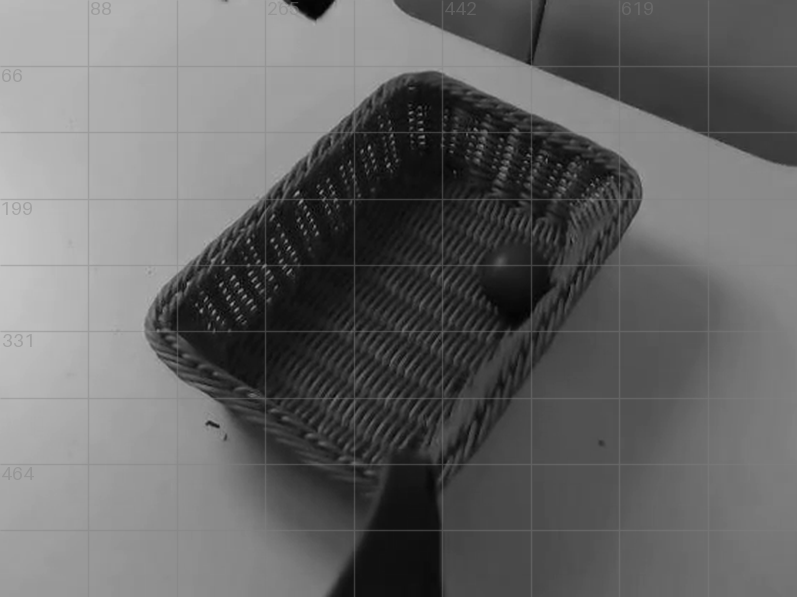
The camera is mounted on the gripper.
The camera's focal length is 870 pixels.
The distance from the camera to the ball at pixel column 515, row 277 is 532 mm.
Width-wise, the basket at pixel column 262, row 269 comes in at 192 mm.
